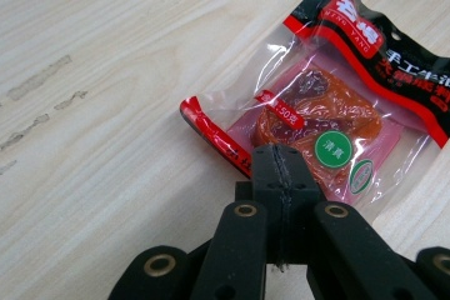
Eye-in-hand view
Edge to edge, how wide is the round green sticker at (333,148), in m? roughly 0.017 metres
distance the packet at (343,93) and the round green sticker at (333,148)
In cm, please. roughly 3.4 centimetres
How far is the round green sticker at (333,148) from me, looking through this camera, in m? roughly 0.131 metres
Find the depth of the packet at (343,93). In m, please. roughly 0.145 metres
